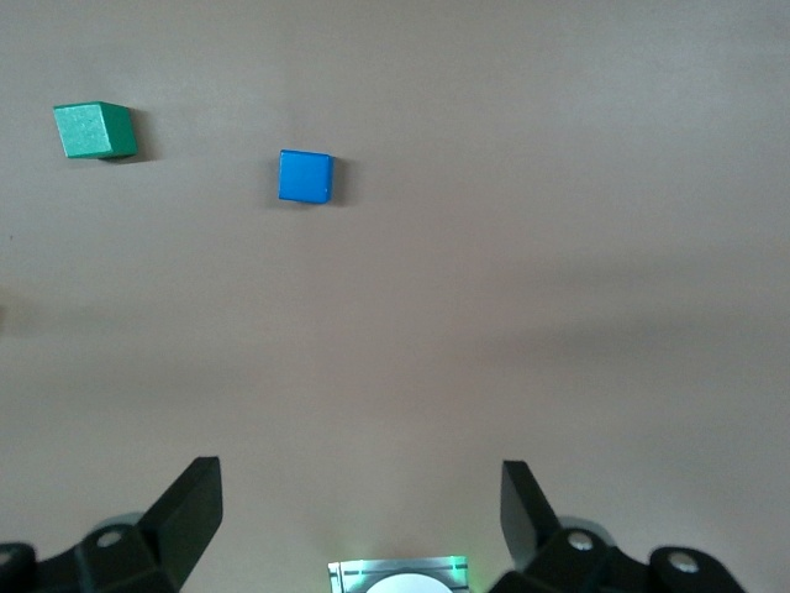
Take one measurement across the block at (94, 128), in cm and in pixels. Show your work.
Actual size ~ 5.0 cm
Edge pixels: (92, 103), (98, 157)
Apparent size = sqrt((98 - 92)**2 + (157 - 103)**2) = 54 px
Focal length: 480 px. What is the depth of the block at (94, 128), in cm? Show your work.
Distance from the camera = focal length * actual size / apparent size = 480 * 5.0 / 54 = 44.4 cm
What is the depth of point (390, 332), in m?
0.58
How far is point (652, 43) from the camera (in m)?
0.50
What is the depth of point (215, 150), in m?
0.52
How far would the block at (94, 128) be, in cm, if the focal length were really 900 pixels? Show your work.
Distance from the camera = focal length * actual size / apparent size = 900 * 5.0 / 54 = 83.3 cm
